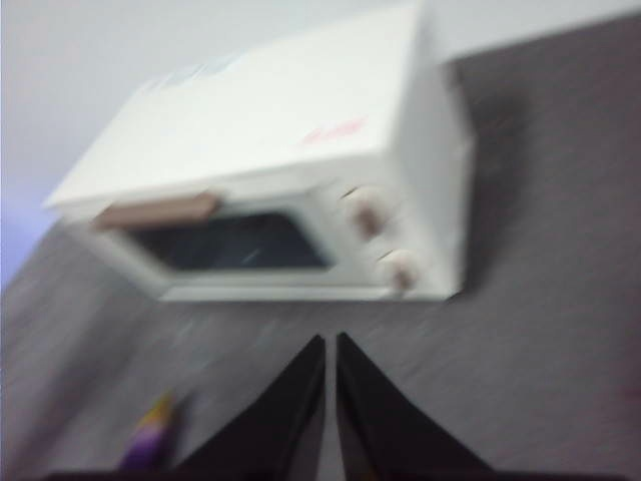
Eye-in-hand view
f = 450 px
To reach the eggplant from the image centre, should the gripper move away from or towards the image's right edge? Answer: away from
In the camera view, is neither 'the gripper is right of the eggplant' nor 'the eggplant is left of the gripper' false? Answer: yes
